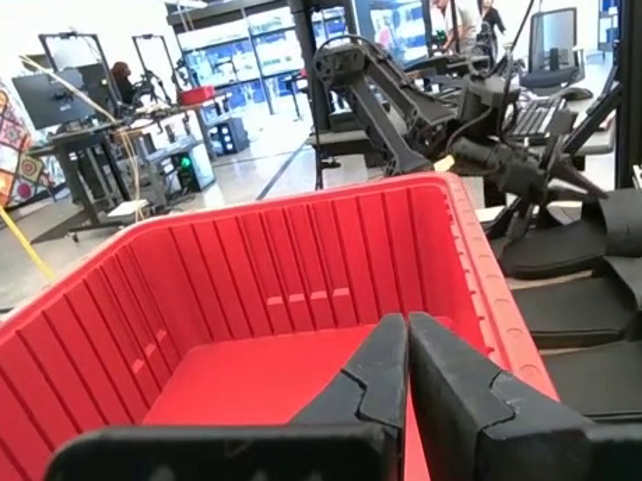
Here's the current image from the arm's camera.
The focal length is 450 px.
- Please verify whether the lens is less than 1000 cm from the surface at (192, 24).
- yes
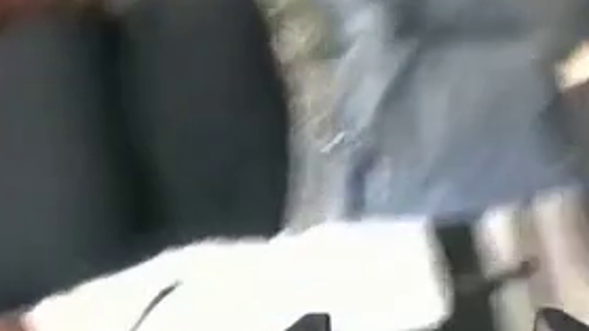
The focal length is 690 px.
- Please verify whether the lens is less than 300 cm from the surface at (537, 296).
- yes
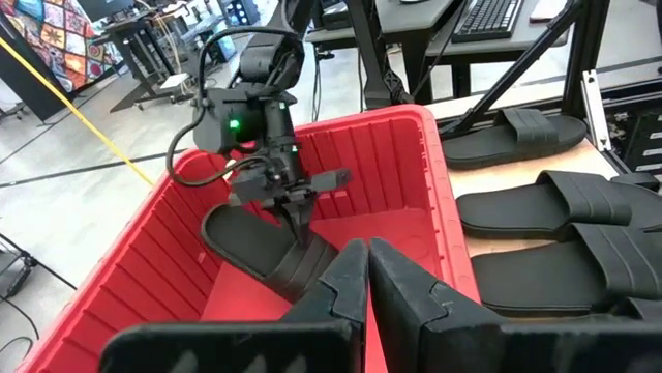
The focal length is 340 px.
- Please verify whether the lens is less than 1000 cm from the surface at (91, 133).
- yes
